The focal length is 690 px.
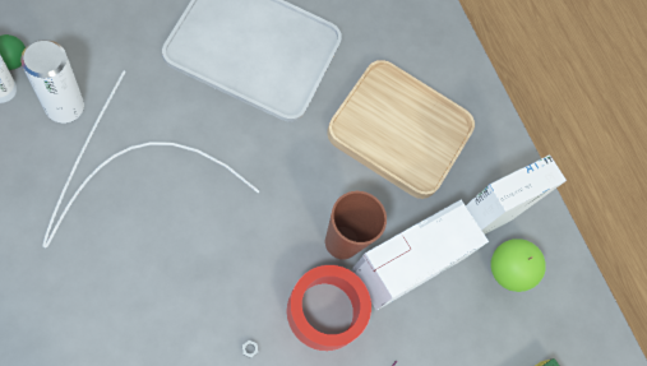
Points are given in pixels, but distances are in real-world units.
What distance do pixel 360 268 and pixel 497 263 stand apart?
188 mm

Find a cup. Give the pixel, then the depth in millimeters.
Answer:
(354,223), 937 millimeters

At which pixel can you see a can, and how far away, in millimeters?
(52, 80), 840 millimeters

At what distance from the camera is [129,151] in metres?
0.949

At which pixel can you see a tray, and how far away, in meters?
[253, 46], 1.035 meters

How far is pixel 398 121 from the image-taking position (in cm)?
102.8

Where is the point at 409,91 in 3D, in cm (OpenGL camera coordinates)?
(13.0, 13.9, -105.0)

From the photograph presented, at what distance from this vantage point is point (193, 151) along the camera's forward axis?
96.2 cm

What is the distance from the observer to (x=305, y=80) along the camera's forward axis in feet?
3.373

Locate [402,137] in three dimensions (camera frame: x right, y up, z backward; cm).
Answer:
(11.7, 6.8, -102.0)

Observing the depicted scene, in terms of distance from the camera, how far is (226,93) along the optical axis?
1.003 m

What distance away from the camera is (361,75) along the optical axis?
1.050 meters

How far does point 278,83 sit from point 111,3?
27.7cm

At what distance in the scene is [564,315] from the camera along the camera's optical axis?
96.5 cm

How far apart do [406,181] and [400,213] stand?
0.049m

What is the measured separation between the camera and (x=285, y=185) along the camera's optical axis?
3.174 feet

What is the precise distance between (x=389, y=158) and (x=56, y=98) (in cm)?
46.3
